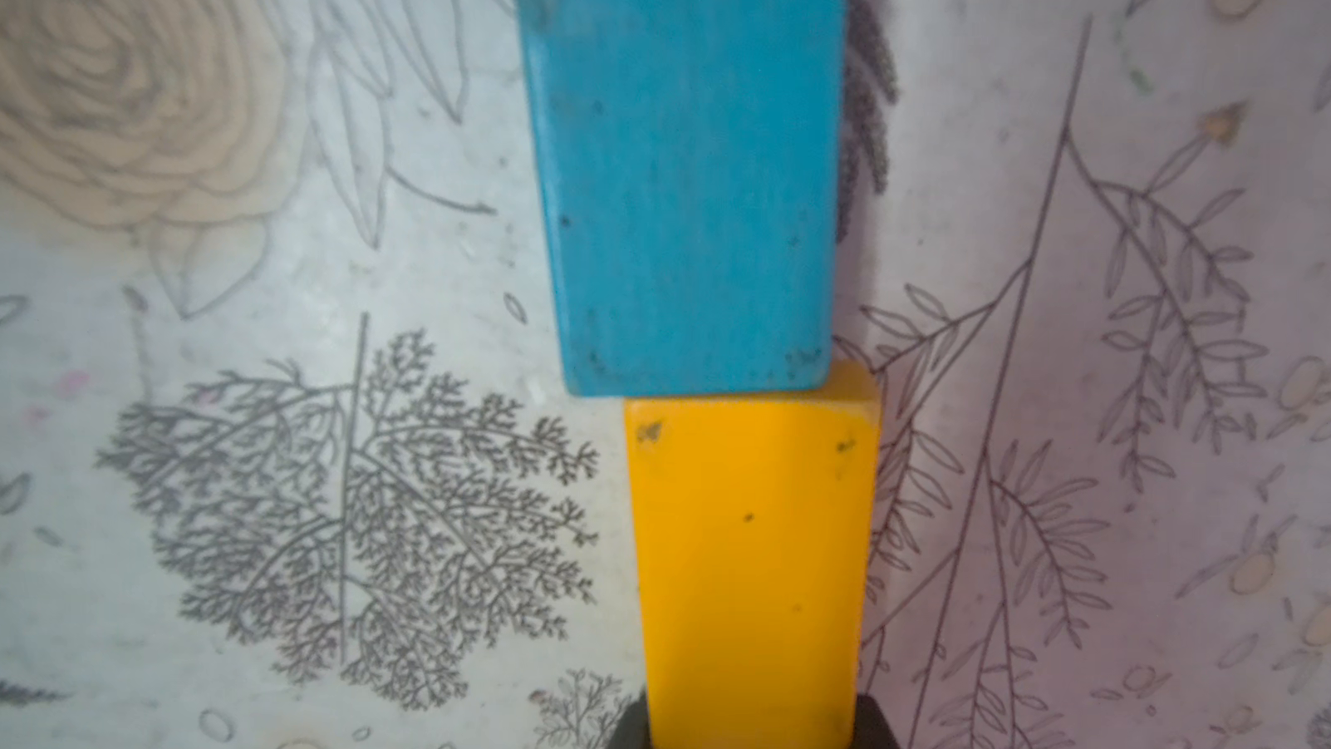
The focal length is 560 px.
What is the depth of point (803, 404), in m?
0.064
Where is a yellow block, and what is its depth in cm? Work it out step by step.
Pixel: (748, 552)
Edge pixels: (645, 659), (859, 642)
Span in the image = √((859 - 645)² + (659 - 642)²) = 215 px
Actual span ≈ 2.9 cm
Distance from the camera = focal length · actual span / span in the image = 560 · 2.9 / 215 = 7.6 cm
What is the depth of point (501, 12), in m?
0.060
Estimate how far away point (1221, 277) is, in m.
0.080
